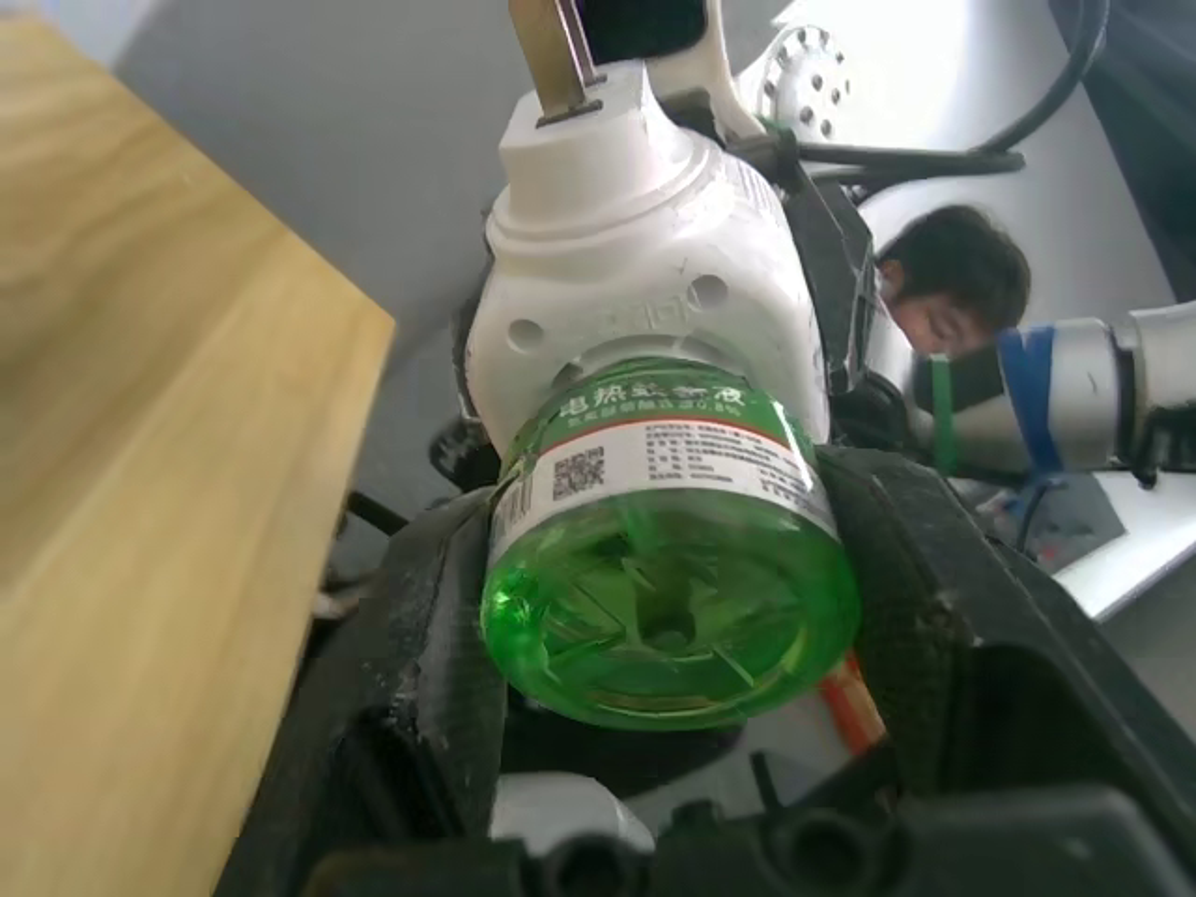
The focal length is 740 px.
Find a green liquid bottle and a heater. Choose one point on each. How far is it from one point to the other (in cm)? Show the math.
Green liquid bottle: pixel (666, 561), depth: about 8.0 cm
Heater: pixel (634, 262), depth: about 9.7 cm
Offset across the image: about 3.7 cm
Depth offset = 9.7 - 8.0 = 1.7 cm
Straight-line distance = sqrt(offset across the image^2 + depth offset^2) = sqrt(3.7^2 + 1.7^2) = 4.1 cm
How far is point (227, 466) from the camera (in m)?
0.315
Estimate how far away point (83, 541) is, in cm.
24.3
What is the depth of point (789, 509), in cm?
7.6
